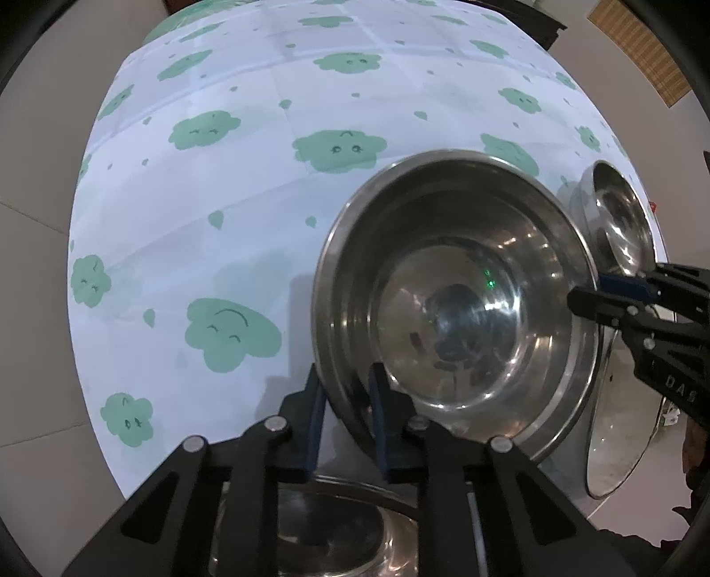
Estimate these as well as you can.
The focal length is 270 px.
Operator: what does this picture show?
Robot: it shows black robotic grippers handling a shiny metal bowl on a table covered with a cloud-patterned cloth.
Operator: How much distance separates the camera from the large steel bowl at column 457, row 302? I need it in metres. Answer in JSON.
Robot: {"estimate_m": 0.166}
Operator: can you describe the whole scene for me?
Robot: a black gripper is holding the rim of a shiny metal bowl over a table with a white cloth printed with green smiling clouds. more metal dishes sit around it, and another black gripper reaches in from the right. the floor around the table is covered in pale tiles.
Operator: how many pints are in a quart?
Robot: two pints
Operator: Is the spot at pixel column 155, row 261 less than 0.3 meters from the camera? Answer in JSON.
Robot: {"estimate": true}
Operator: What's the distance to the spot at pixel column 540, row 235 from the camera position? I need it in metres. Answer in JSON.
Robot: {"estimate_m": 0.142}
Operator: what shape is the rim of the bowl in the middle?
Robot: it's round.
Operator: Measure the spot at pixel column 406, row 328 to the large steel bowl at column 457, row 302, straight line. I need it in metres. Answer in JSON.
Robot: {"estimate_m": 0.039}
